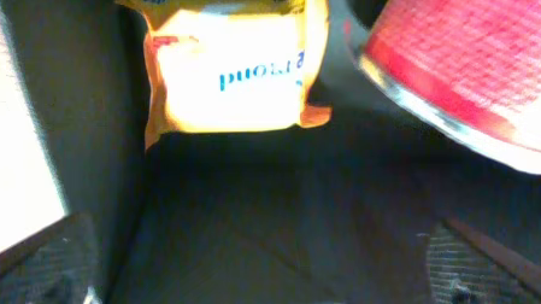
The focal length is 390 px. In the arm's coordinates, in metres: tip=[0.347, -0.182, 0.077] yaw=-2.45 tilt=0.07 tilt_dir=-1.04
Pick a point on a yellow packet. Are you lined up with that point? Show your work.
Yellow packet: pixel (234, 47)
Where the gripper would land: (255, 126)
Gap right in the picture: about -0.007 m
Gap up in the picture: about 0.032 m
Picture right, in the arm's axes = (cos(yaw), sin(yaw)) = (cos(-2.45), sin(-2.45)) = (-0.770, -0.638)
Picture up, in the arm's axes = (-sin(yaw), cos(yaw)) = (0.638, -0.770)
Move = gap right * picture right + gap up * picture up = -0.007 * (-0.770, -0.638) + 0.032 * (0.638, -0.770) = (0.026, -0.020) m
Target = tip + move = (0.347, -0.182) + (0.026, -0.020) = (0.373, -0.202) m
Distance to move = sqrt(0.026^2 + (-0.020)^2) = 0.033 m
Lined up (within 0.02 m)? 0.033 >= 0.02, so no
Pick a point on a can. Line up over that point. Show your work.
Can: pixel (501, 52)
Where the gripper would land: (255, 126)
Gap right in the picture: about 0.060 m
Gap up in the picture: about 0.043 m
Picture right, in the arm's axes = (cos(yaw), sin(yaw)) = (cos(-2.45), sin(-2.45)) = (-0.770, -0.638)
Picture up, in the arm's axes = (-sin(yaw), cos(yaw)) = (0.638, -0.770)
Move = gap right * picture right + gap up * picture up = 0.060 * (-0.770, -0.638) + 0.043 * (0.638, -0.770) = (-0.019, -0.071) m
Target = tip + move = (0.347, -0.182) + (-0.019, -0.071) = (0.328, -0.253) m
Distance to move = sqrt((-0.019)^2 + (-0.071)^2) = 0.073 m
Lined up before the move (within 0.02 m)? 0.073 >= 0.02, so no
